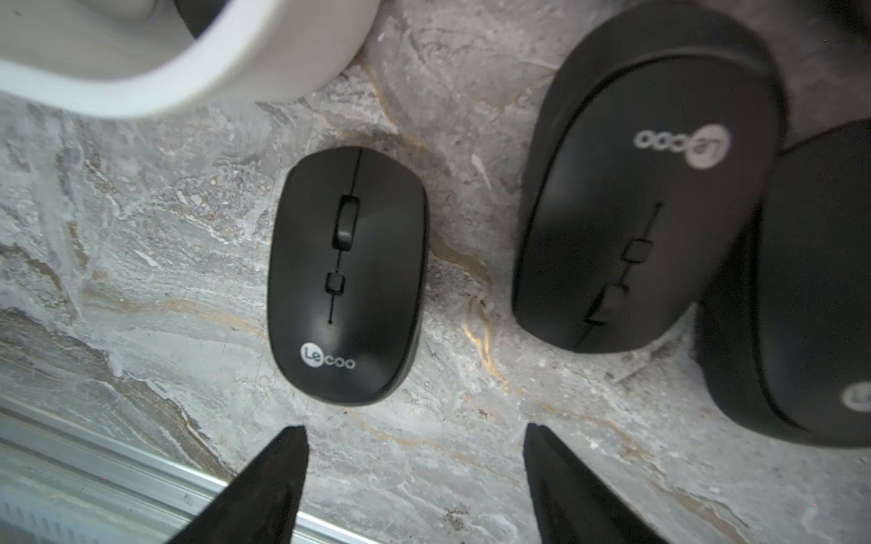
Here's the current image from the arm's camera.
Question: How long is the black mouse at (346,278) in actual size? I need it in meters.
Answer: 0.088 meters, roughly.

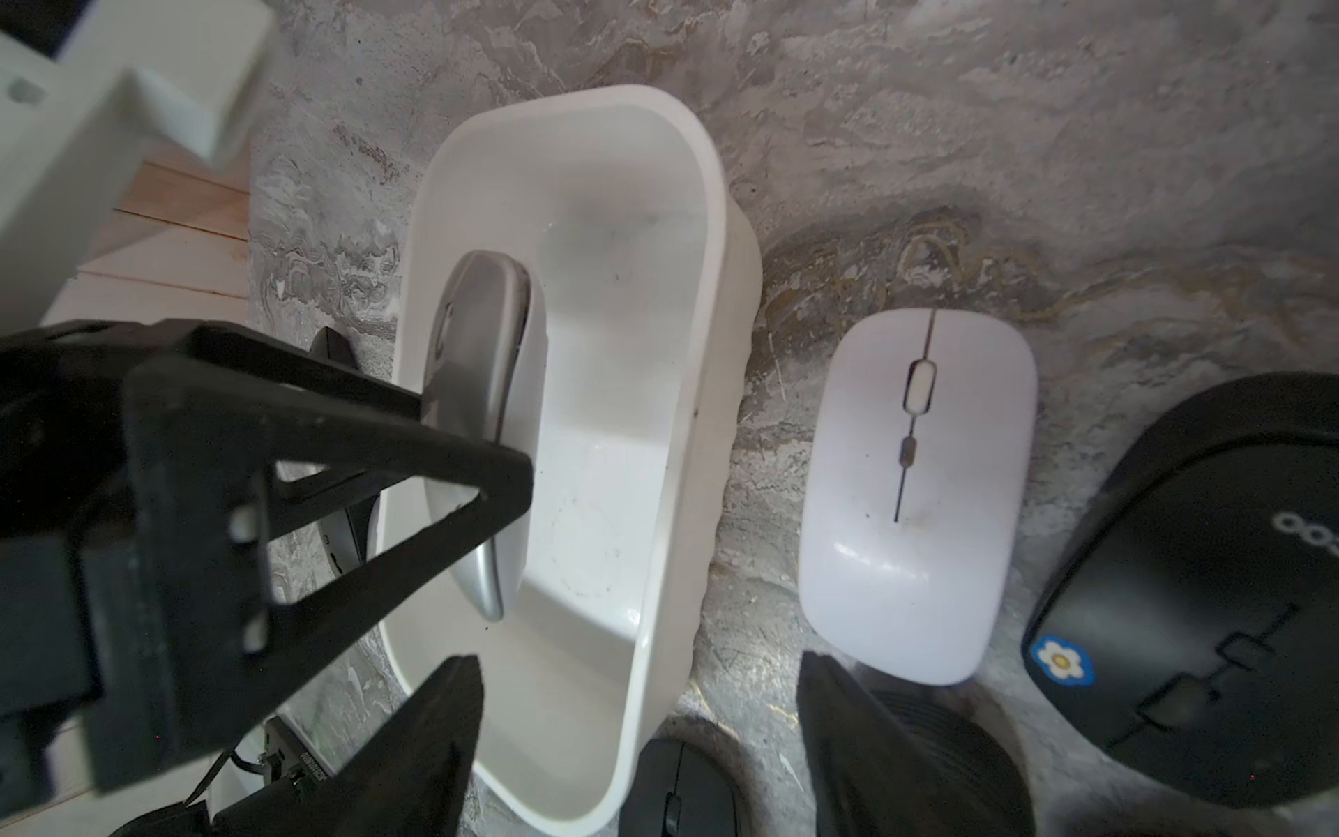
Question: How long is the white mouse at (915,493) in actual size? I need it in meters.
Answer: 0.111 meters, roughly.

